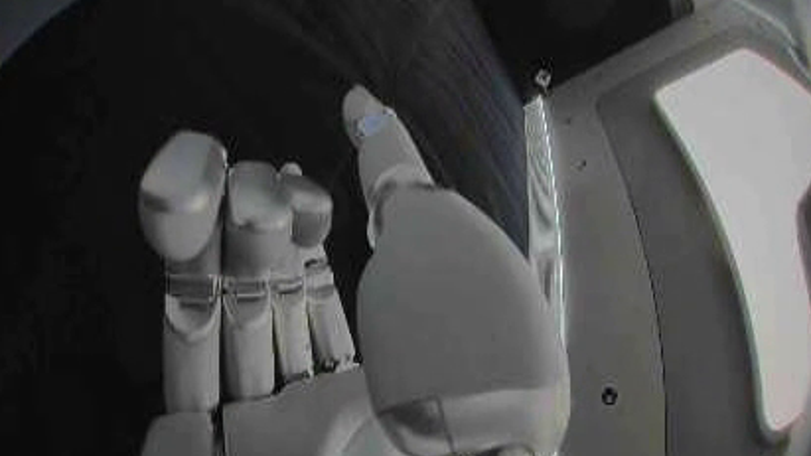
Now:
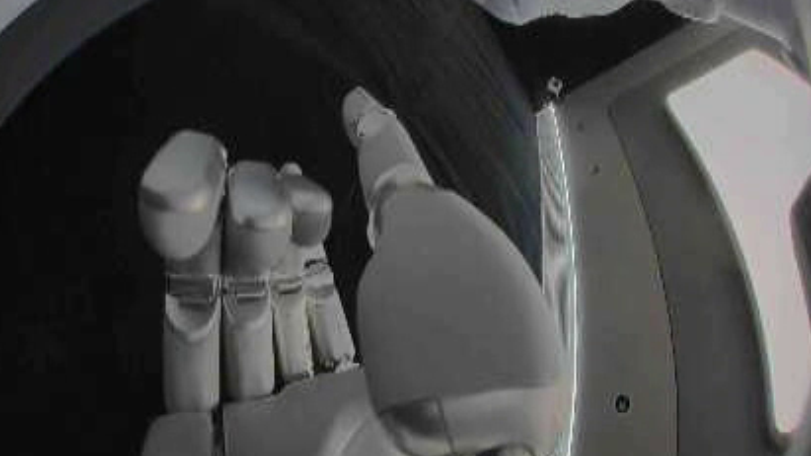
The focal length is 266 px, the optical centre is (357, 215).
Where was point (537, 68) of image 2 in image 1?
[525, 60]
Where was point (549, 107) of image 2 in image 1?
[537, 100]
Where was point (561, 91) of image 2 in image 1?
[549, 85]
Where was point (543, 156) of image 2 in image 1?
[531, 150]
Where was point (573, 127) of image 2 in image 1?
[561, 121]
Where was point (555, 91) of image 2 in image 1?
[543, 85]
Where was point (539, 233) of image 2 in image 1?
[527, 226]
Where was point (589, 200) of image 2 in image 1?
[576, 193]
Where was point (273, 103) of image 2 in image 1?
[251, 90]
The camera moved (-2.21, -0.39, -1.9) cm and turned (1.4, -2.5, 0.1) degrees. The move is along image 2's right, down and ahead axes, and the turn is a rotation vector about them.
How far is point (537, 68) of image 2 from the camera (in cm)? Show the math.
Same point in image 1: (525, 60)
Lens distortion: too large to triangulate
Estimated depth ≈ 222.1 cm
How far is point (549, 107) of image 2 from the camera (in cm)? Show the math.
Same point in image 1: (537, 100)
Lens distortion: too large to triangulate
Estimated depth ≈ 236.0 cm
